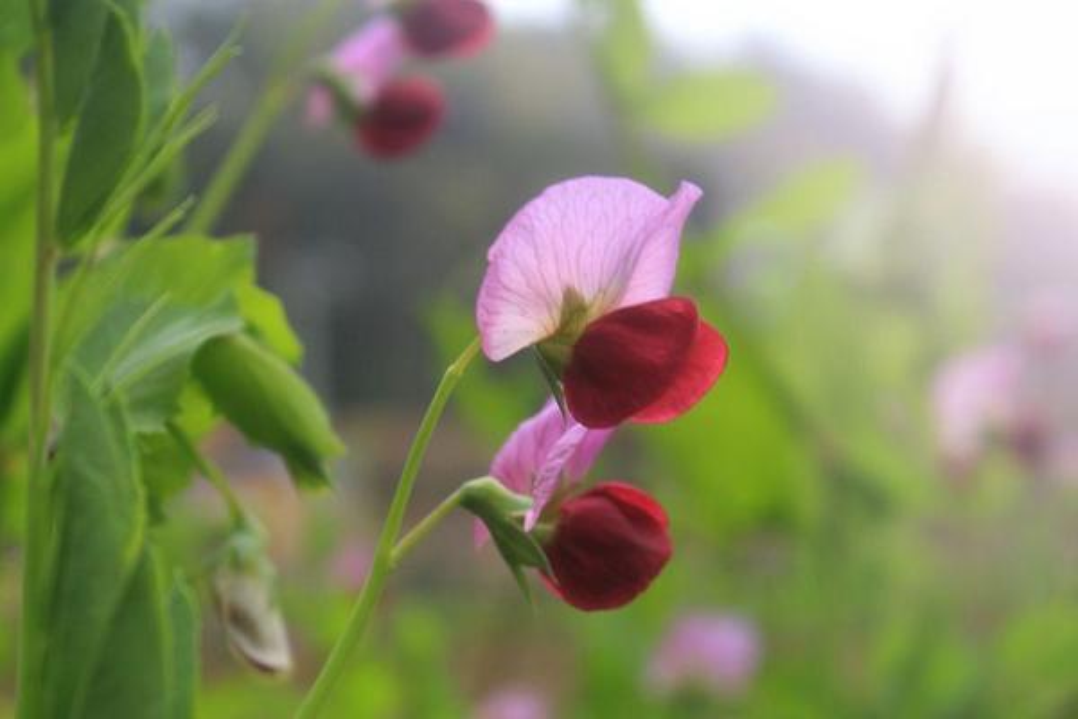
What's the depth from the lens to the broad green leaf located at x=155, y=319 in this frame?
about 306 mm

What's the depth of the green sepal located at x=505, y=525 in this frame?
about 289 mm

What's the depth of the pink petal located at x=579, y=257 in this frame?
about 285 mm

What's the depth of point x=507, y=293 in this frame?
about 280 mm

